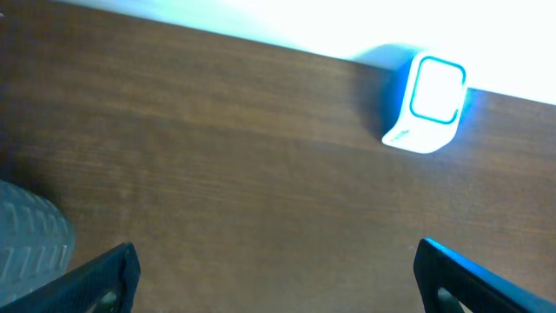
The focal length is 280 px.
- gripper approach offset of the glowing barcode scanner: 321 mm
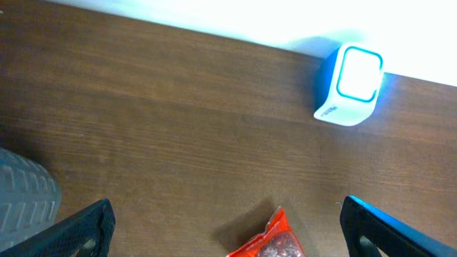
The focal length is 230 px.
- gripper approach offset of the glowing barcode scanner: 320 mm
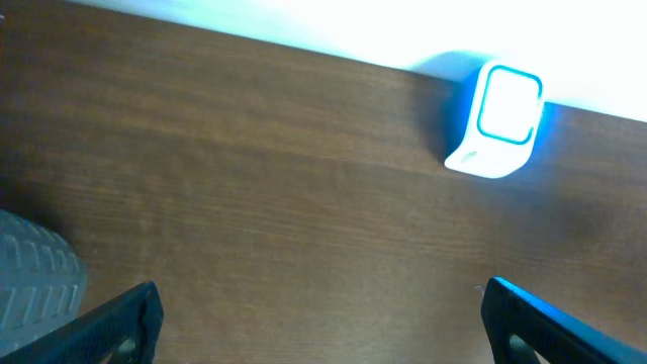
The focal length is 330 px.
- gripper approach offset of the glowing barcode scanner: 317 mm
